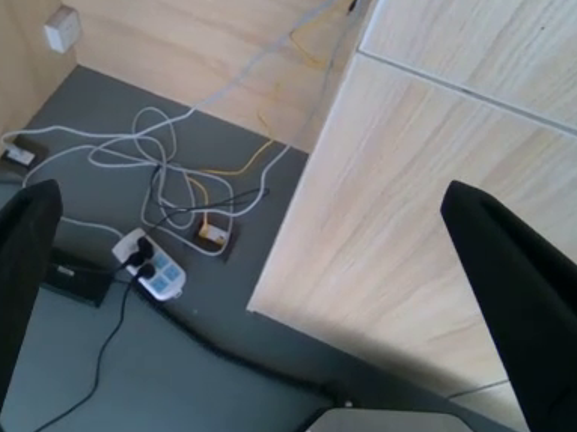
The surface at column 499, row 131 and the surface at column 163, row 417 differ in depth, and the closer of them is the surface at column 499, row 131.
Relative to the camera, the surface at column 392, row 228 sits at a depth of 58.2 cm.
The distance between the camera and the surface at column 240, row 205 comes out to 105.7 cm.
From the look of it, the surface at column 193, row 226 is 101.6 cm from the camera.
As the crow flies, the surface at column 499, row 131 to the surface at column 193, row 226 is 69.9 cm.
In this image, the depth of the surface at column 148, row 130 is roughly 109.0 cm.
